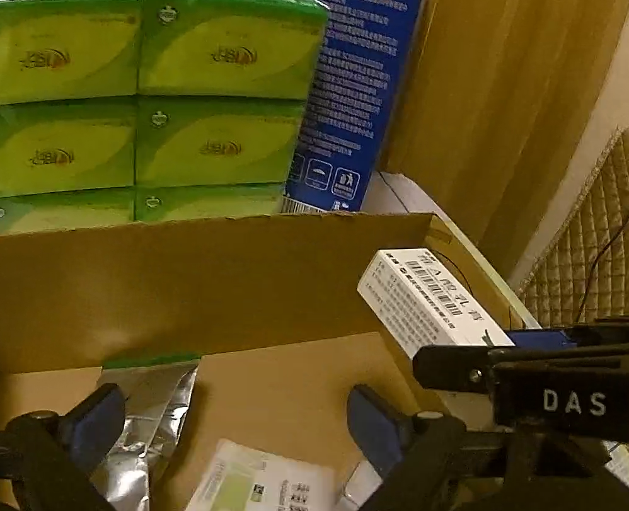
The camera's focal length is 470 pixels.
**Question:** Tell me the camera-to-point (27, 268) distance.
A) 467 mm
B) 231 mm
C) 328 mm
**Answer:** B)

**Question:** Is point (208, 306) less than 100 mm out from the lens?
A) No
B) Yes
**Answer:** A)

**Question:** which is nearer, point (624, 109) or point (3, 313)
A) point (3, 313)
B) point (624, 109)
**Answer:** A)

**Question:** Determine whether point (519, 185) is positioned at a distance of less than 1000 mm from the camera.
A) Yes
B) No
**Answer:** A)

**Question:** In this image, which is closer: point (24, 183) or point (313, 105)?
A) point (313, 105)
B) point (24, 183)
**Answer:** B)

